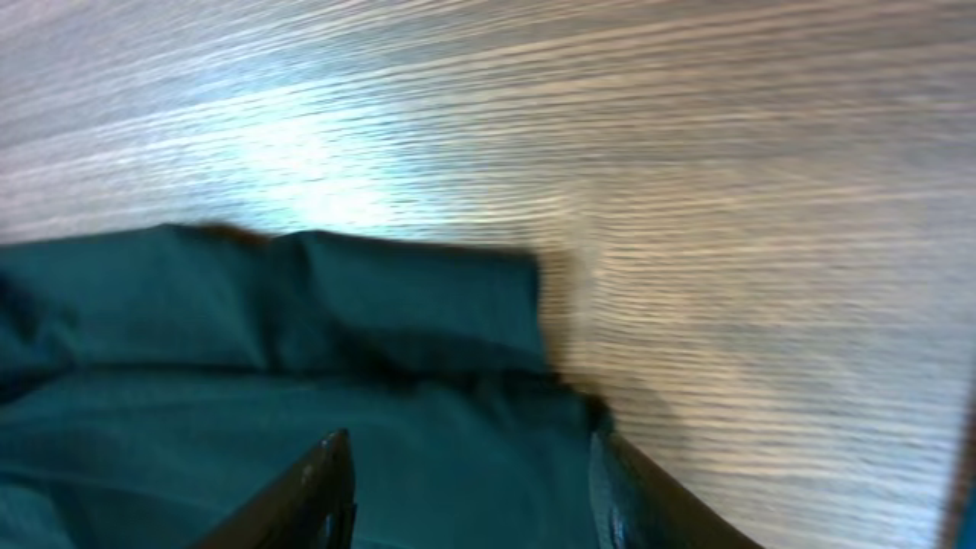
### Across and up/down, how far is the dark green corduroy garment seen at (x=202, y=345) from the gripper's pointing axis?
It's 13.5 cm to the left and 5.7 cm down.

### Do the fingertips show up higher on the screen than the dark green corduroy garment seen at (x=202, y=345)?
No.

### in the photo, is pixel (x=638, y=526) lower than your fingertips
Yes.

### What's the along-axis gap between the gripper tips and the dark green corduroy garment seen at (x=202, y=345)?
12.6 cm ahead.

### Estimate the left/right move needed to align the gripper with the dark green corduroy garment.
Around 13.5 cm to the left.

